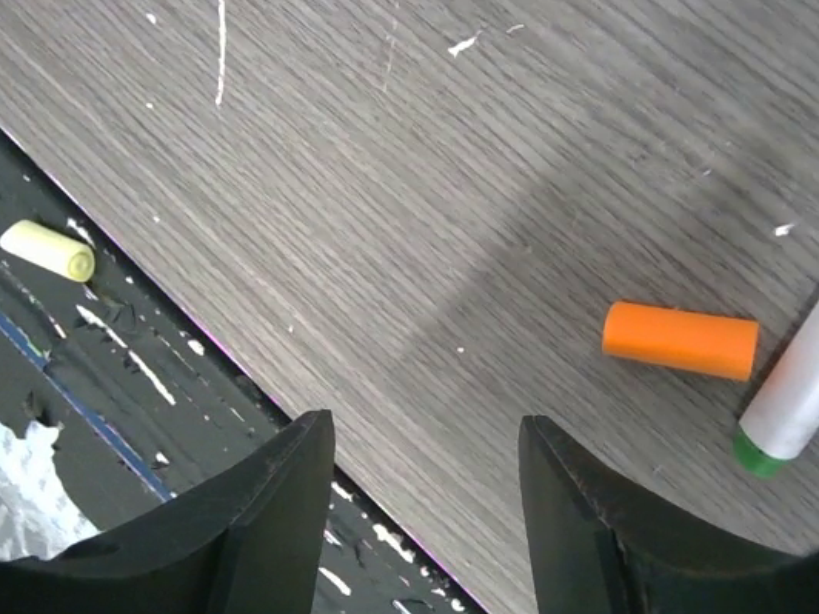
How far would my fingertips travel in a straight line to get to the green cap @ (762, 465)?
A: 3.7 cm
B: 7.3 cm
C: 1.8 cm
B
Give me the side offset to the orange cap @ (685, 340), measured from the fingertips.
A: right: 5.5 cm
B: left: 5.5 cm
A
What's the depth to the orange cap @ (685, 340)?
A: 22.0 cm
B: 55.3 cm
C: 13.9 cm
D: 34.9 cm
C
